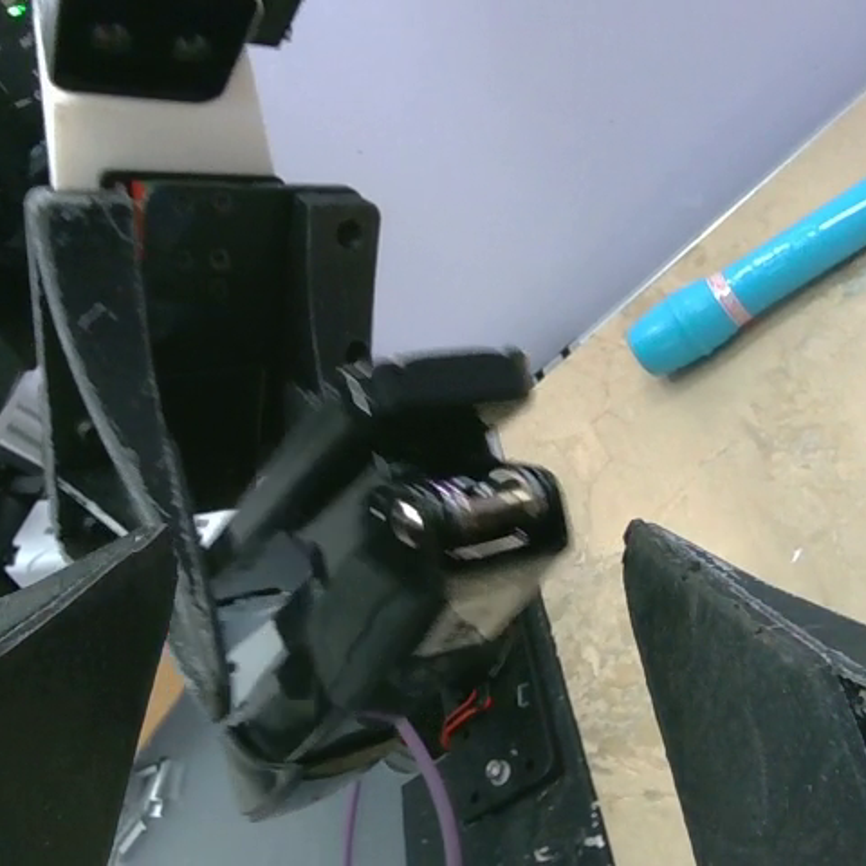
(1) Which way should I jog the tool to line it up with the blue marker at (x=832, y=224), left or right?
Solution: I'm going with right.
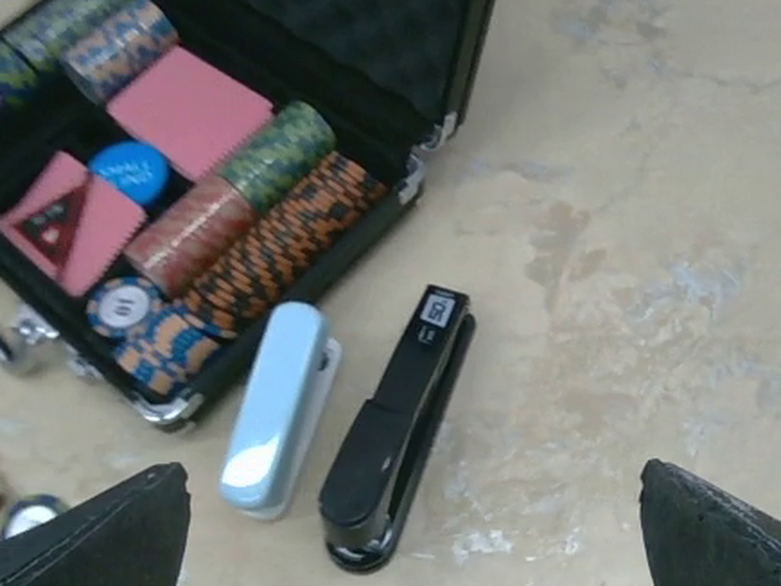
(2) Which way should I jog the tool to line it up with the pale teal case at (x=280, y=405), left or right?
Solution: I'm going with left.
